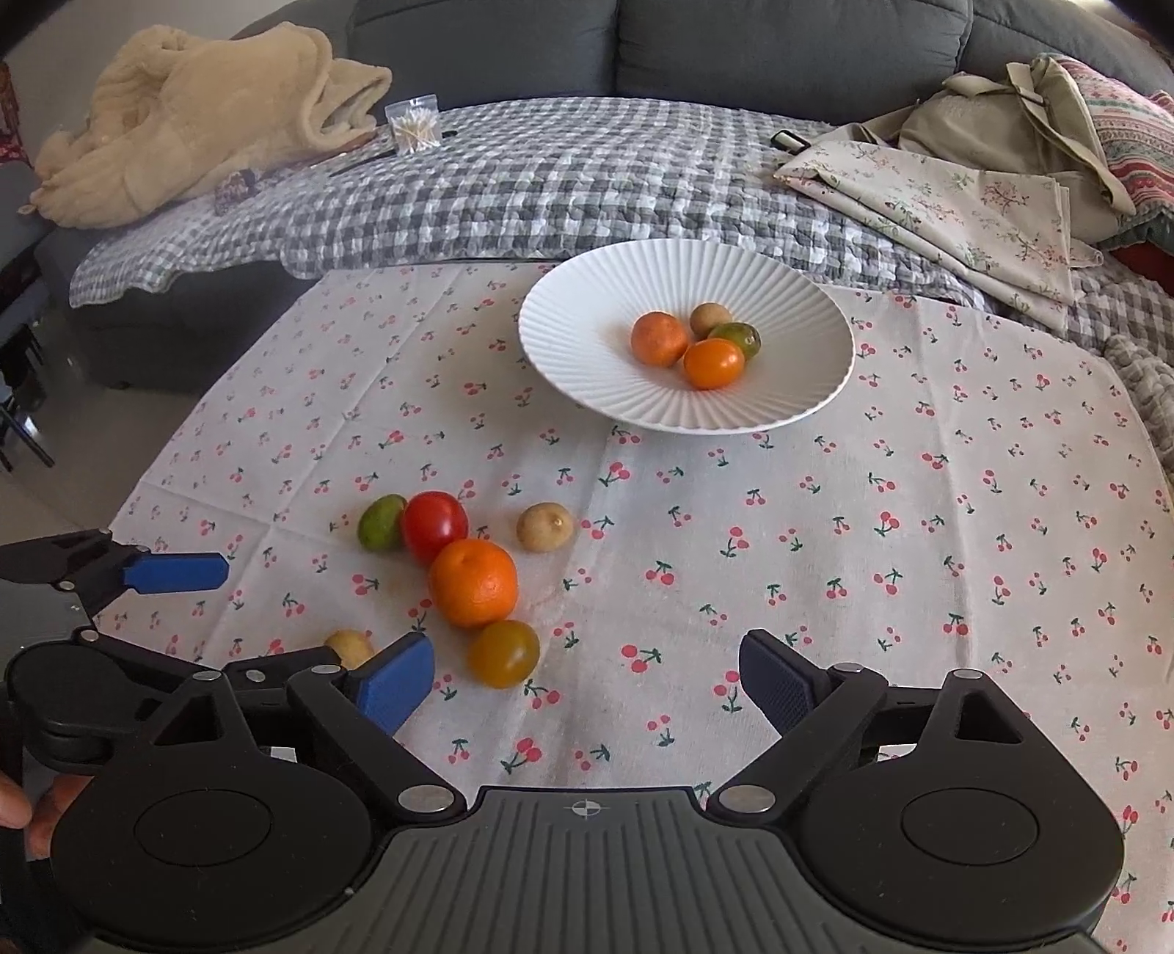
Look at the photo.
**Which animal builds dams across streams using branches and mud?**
The beaver.

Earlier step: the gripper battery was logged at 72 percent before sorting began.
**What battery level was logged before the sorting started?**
The gripper battery was logged at 72 percent.

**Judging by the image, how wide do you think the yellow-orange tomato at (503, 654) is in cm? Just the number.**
3.3

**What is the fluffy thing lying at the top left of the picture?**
It looks like a beige, fleecy blanket or garment in a heap.

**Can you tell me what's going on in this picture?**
Grippers with blue-tipped jaws reach over a table with a patterned cloth, where small fruits and vegetables lie loose and in a white dish, with a sofa behind.

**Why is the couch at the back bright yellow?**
It isn't yellow; it's dark grey.

